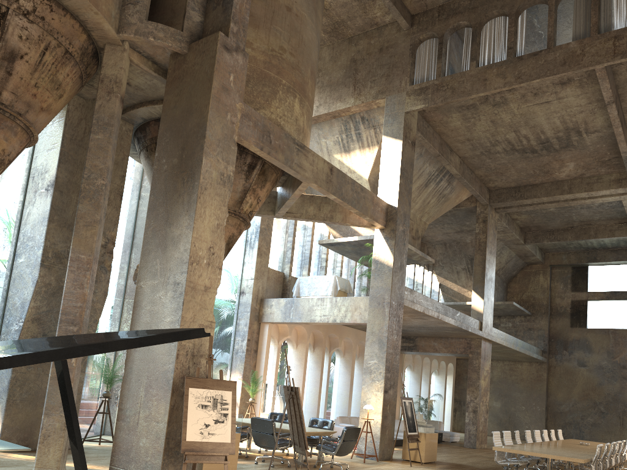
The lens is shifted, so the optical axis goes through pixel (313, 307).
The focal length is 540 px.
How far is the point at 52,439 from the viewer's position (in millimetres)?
7244

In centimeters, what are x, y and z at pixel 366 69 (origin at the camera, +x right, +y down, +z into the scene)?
(146, -659, 1488)

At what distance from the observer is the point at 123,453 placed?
7.34 m

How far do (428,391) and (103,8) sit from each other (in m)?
21.2

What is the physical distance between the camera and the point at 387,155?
45.8 feet

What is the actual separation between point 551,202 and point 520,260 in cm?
796

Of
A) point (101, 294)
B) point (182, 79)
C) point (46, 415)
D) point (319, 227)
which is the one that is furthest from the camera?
point (319, 227)

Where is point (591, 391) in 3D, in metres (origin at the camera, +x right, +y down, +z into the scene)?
(13.05, 3.92, 25.23)

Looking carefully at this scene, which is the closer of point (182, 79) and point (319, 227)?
point (182, 79)

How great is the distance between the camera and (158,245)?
769 cm

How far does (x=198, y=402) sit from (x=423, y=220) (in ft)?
46.6

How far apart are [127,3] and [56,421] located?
609cm

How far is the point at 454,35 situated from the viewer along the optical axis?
58.1 ft

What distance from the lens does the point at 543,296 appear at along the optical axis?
88.3 feet

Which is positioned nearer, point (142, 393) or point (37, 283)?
point (142, 393)

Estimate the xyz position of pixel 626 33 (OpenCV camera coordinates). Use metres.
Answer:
(6.43, -5.63, 11.06)

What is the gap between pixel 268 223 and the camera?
54.2 ft

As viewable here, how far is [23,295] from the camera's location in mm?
9296

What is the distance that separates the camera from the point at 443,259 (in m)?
25.9

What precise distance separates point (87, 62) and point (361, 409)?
916 centimetres

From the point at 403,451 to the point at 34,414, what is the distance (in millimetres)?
8235

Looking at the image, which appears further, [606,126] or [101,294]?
[606,126]

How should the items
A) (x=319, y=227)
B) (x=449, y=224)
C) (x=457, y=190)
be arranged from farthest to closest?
(x=319, y=227) → (x=449, y=224) → (x=457, y=190)
